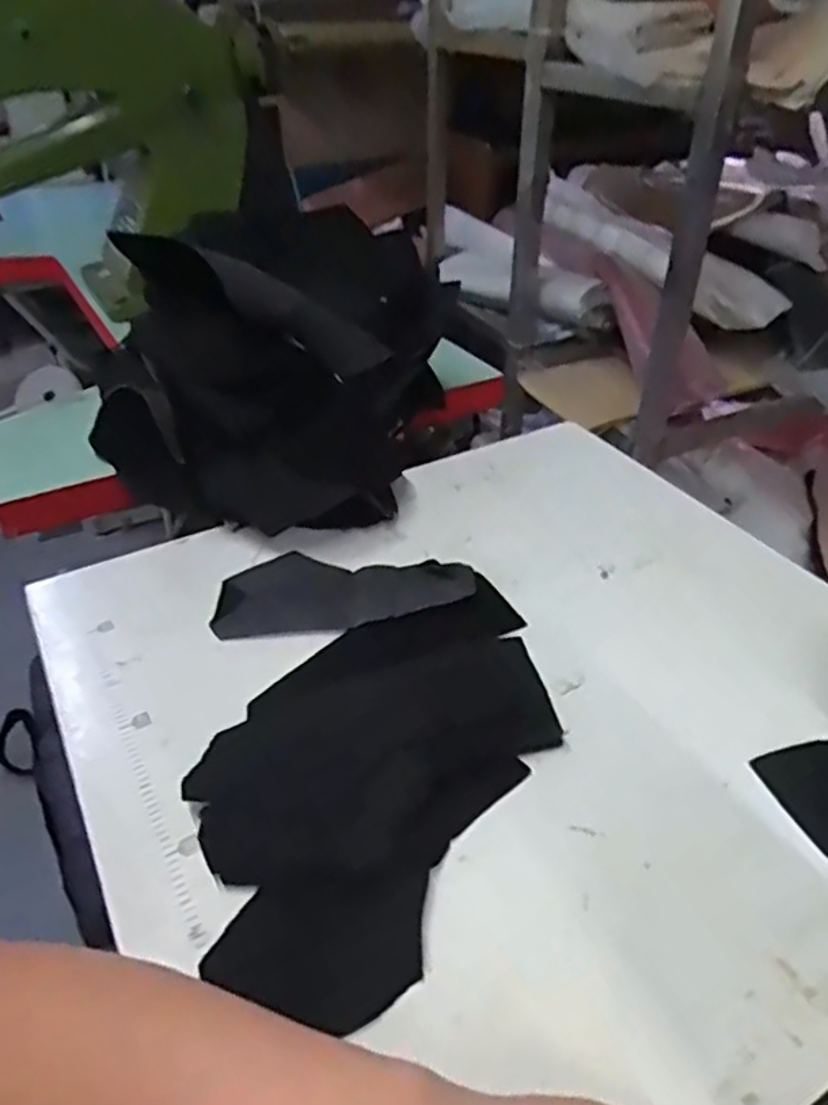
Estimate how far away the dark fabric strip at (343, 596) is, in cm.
57.8
